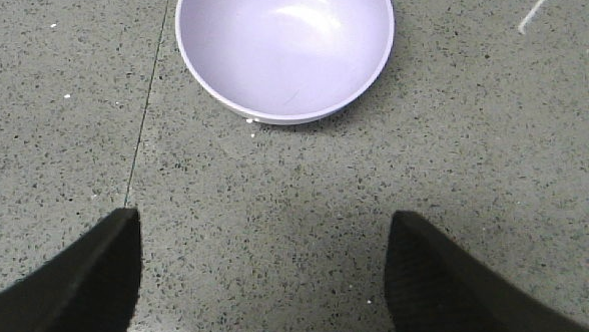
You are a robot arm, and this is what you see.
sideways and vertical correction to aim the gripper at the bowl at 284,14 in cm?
Approximately 1.5cm to the right and 1.5cm up.

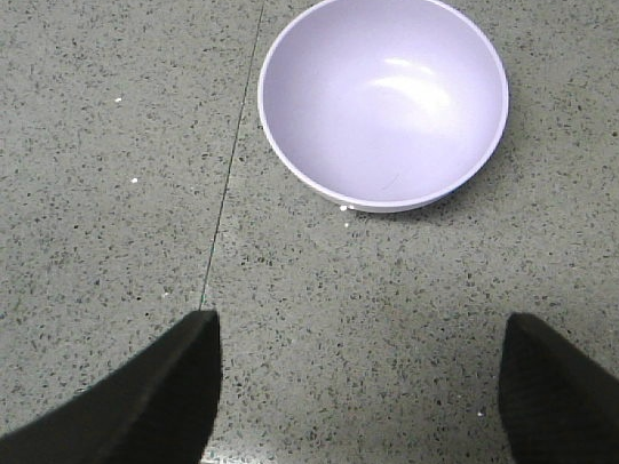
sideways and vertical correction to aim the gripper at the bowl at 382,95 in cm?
Approximately 1.3cm to the right and 1.1cm up.

